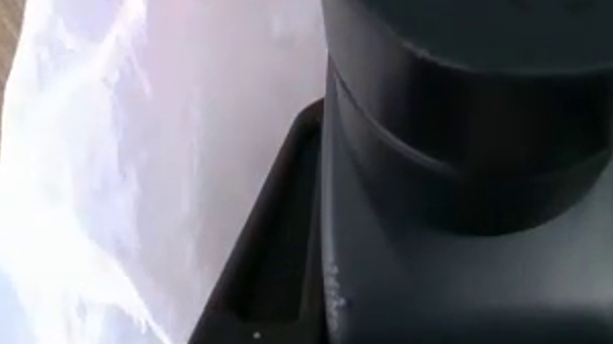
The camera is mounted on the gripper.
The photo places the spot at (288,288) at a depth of 88 mm.
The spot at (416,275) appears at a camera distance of 75 mm.
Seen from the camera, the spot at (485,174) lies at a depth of 59 mm.
